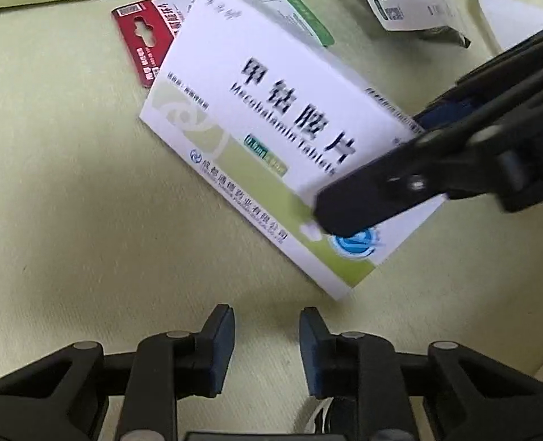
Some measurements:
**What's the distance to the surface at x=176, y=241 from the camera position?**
Roughly 18.2 centimetres.

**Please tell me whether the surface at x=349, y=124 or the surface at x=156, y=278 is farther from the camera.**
The surface at x=156, y=278.

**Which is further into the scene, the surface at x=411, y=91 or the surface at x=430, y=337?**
The surface at x=411, y=91.

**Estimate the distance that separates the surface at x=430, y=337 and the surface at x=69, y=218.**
Roughly 17.5 centimetres.

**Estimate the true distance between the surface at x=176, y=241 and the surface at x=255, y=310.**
Roughly 4.5 centimetres.

